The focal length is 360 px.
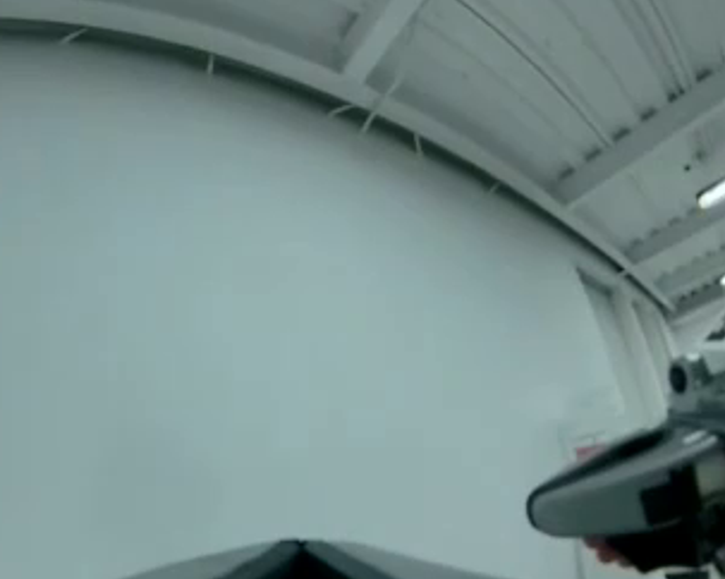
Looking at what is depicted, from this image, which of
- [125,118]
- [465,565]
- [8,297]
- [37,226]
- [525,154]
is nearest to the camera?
[8,297]

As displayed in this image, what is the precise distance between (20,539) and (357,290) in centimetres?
109.7

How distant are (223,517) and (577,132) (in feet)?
9.057

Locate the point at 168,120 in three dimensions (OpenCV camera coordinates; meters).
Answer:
(-0.631, -0.612, 1.110)

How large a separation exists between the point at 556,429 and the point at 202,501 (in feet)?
5.100

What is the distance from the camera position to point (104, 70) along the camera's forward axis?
1.077m

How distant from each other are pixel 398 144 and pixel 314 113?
0.497 metres

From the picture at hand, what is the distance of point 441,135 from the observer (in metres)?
1.871

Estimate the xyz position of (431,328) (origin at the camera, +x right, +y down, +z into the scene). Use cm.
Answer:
(25.0, 13.7, 130.9)

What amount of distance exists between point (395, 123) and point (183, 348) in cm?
162.2

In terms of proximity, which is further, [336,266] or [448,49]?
[448,49]

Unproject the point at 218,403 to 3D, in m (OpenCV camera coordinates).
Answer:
(-0.319, 0.252, 0.735)

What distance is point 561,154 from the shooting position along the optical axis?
7.780 feet

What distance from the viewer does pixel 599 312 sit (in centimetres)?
326.6

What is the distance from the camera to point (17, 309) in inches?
22.09

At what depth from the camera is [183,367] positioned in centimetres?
72.9

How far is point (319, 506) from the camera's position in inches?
29.22

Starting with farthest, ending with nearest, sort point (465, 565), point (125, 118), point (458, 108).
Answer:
point (458, 108), point (125, 118), point (465, 565)

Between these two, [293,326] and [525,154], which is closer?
[293,326]

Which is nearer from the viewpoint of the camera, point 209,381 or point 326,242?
point 209,381

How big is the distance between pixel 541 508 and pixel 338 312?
92.7cm

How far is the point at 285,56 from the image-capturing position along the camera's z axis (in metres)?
1.353

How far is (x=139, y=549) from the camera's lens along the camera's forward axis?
47.9 cm
